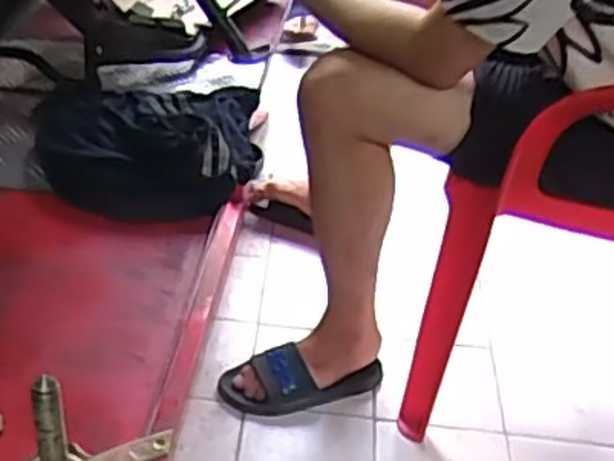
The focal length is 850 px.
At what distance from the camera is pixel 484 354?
1546 millimetres

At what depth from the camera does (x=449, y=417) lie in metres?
1.569

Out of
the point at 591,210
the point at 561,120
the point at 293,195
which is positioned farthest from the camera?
the point at 293,195

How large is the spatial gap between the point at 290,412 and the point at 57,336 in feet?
2.203

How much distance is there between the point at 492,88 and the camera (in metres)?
1.119

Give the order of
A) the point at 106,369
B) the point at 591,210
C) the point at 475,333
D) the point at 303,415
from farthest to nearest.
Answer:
1. the point at 475,333
2. the point at 303,415
3. the point at 591,210
4. the point at 106,369

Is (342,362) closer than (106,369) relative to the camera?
No

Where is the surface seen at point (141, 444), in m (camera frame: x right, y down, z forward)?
(-0.116, 0.150, 0.582)

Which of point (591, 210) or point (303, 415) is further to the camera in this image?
point (303, 415)

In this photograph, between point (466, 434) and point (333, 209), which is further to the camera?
point (466, 434)

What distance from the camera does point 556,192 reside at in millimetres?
1135

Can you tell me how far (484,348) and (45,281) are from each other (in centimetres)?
96.3

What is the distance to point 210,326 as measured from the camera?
4.833ft

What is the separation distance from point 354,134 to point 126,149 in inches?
12.17

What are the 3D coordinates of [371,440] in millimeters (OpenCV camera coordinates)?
(99, 323, 1308)

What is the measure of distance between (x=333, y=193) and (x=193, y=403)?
42.7 centimetres

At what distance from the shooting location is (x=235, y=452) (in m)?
1.254

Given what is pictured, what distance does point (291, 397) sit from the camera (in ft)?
4.361

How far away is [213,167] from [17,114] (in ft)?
1.017

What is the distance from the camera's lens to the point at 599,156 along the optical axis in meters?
1.119

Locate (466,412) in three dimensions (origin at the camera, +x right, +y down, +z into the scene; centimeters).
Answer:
(29.0, 33.5, 157.5)

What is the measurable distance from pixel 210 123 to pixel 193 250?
0.182 meters

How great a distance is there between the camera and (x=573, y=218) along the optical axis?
1.168 metres
